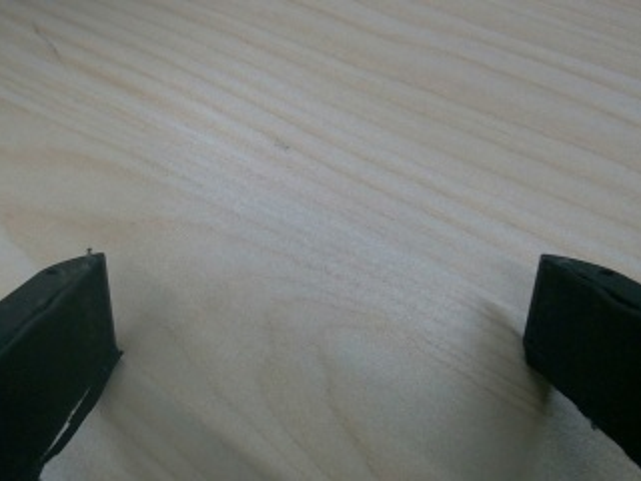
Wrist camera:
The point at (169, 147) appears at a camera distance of 0.119 m.
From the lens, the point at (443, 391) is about 0.095 m away.
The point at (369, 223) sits 0.113 m from the camera.
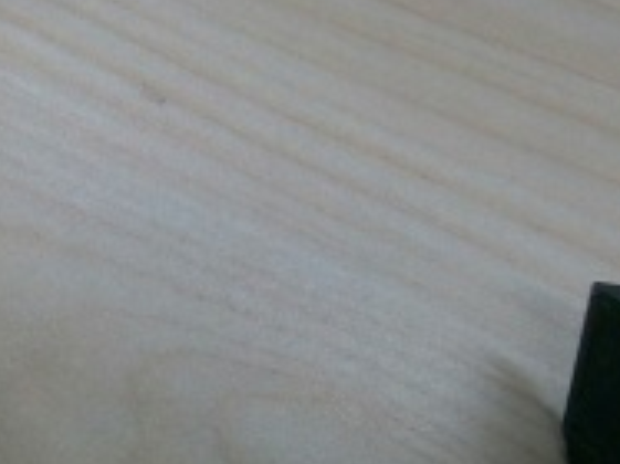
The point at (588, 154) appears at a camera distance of 0.130 m.
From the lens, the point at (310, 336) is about 0.105 m away.
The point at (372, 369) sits 0.104 m from the camera.
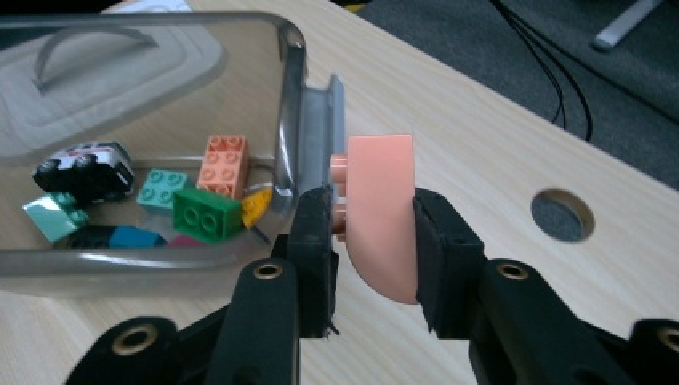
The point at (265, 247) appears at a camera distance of 0.141 m.
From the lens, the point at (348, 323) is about 0.246 m away.
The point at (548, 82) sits 1.234 m from the camera.
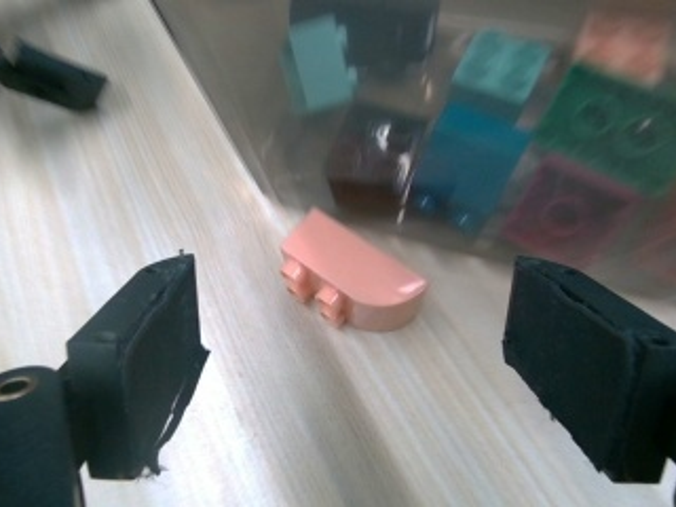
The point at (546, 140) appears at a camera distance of 0.176 m.
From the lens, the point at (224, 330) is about 0.177 m away.
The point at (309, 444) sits 0.159 m from the camera.
